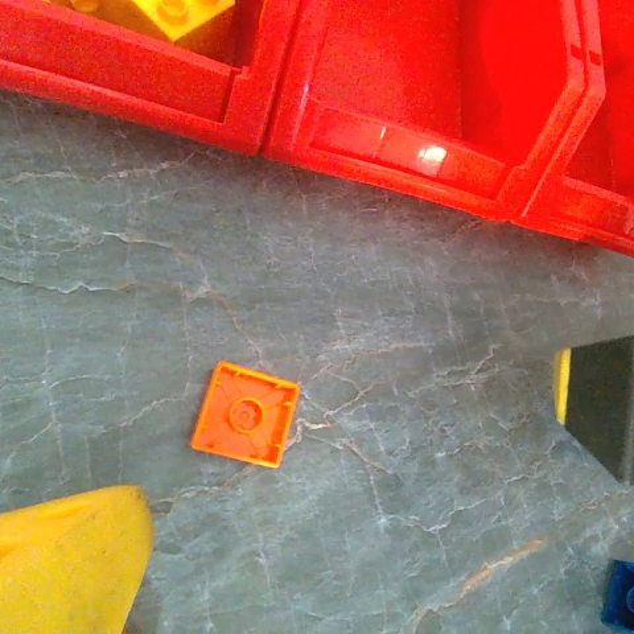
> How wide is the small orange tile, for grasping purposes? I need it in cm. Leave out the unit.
3.2
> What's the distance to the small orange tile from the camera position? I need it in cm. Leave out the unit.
19.4
